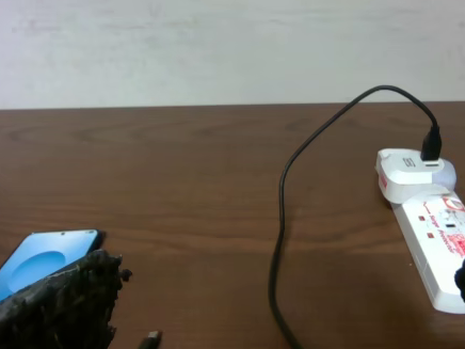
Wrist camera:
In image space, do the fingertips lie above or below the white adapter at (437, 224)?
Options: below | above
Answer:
below
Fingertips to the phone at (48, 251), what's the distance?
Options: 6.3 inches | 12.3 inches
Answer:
12.3 inches
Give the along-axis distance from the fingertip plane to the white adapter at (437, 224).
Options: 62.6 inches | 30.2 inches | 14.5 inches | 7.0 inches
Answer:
7.0 inches
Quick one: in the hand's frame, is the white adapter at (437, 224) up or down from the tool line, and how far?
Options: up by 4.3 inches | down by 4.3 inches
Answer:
down by 4.3 inches
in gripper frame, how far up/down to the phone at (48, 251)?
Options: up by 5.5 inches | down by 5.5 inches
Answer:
down by 5.5 inches
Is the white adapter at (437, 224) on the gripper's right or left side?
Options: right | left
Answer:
right
